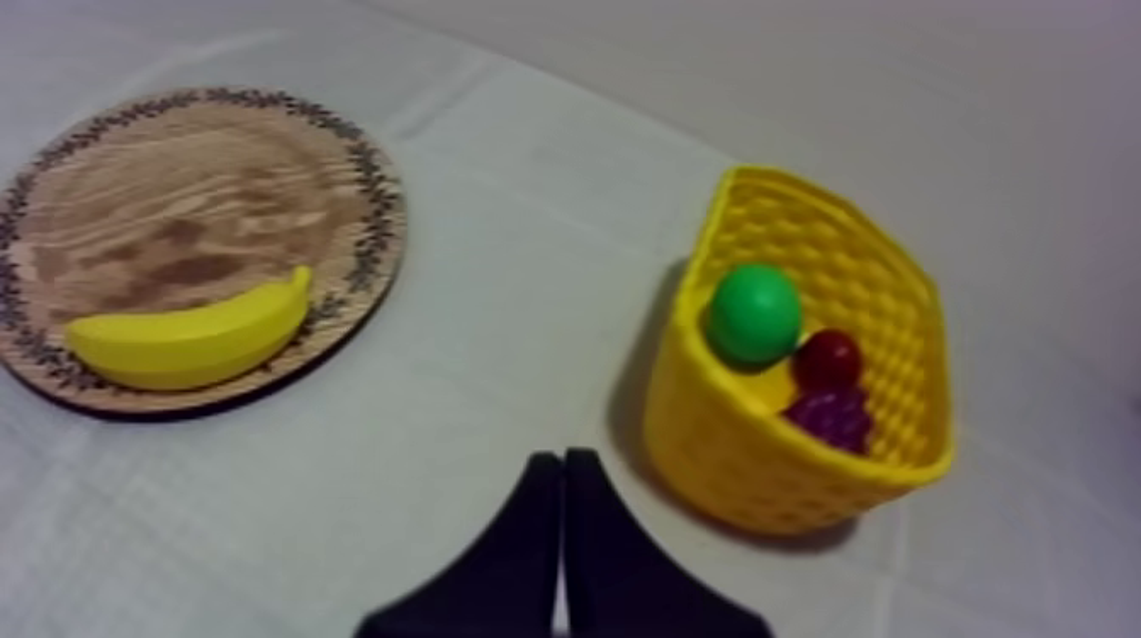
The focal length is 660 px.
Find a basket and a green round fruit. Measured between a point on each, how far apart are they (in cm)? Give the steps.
Basket: at (798, 450), depth ≈ 27.5 cm
Green round fruit: at (754, 313), depth ≈ 41.1 cm
Gap in the image plane ≈ 6.3 cm
Depth gap = 41.1 − 27.5 = 13.6 cm
Straight-line distance = √(gap in the image plane² + depth gap²) = √(6.3² + 13.6²) = 15.0 cm
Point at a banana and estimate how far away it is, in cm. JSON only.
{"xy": [191, 335], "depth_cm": 27.4}
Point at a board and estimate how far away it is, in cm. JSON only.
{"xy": [187, 187], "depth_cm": 38.1}
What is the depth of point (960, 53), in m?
0.50
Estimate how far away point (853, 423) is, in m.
0.37
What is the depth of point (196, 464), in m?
0.28
